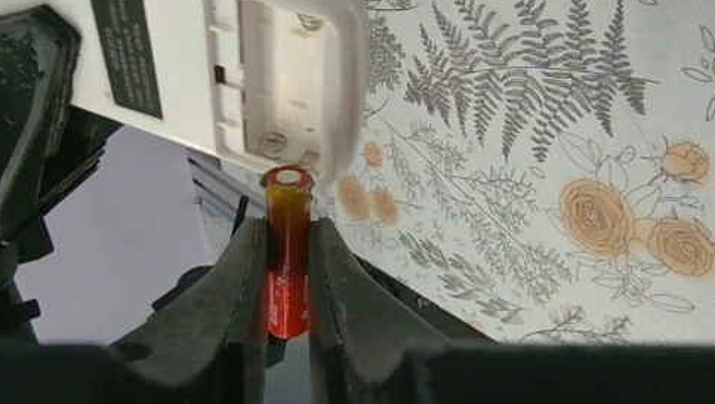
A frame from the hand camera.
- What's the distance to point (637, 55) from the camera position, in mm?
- It's 270 mm away.
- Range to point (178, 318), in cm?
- It's 8.7 cm away.
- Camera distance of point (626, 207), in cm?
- Depth: 30.4 cm.
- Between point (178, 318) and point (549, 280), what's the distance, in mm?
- Around 304 mm.
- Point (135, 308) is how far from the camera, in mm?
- Close to 827 mm.
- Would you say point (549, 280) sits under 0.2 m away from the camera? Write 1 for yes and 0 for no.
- 0
